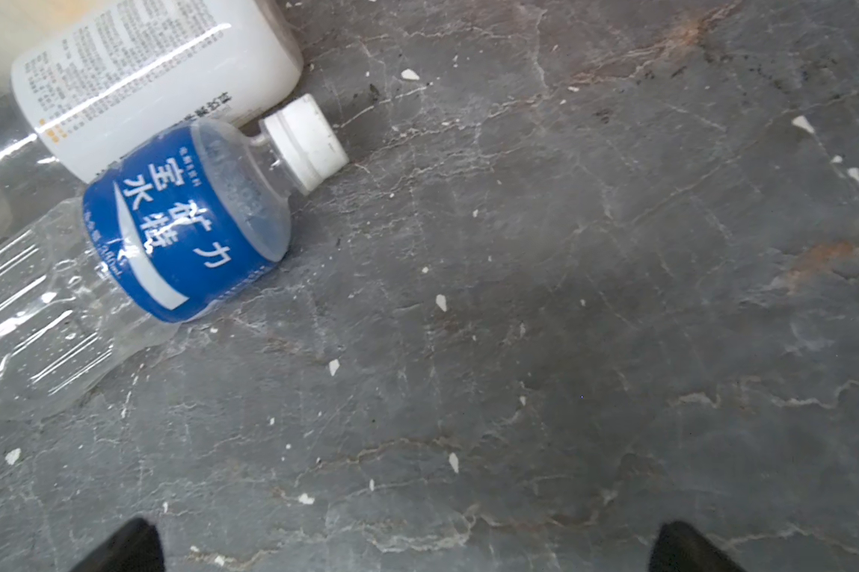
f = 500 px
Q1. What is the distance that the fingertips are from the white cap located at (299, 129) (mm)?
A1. About 139 millimetres.

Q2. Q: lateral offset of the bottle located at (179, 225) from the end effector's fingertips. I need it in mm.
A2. Left by 76 millimetres.

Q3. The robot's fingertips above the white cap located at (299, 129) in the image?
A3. No.

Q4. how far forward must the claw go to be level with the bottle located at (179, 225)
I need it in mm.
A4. About 98 millimetres.

